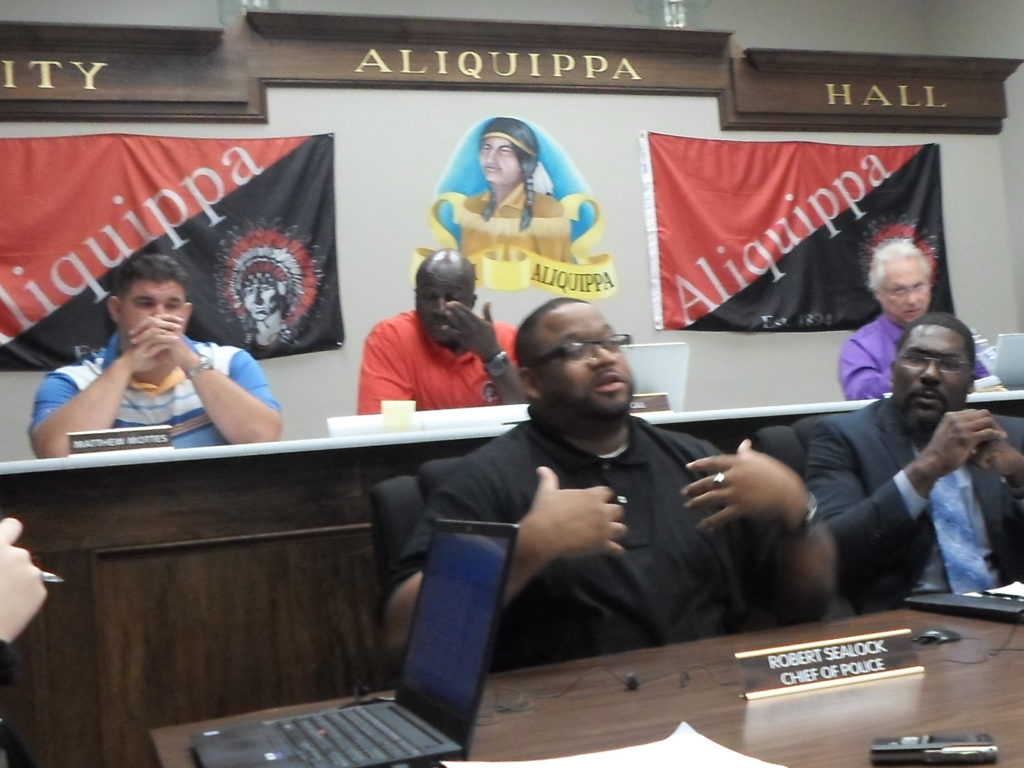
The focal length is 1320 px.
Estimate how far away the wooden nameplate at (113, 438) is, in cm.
274.9
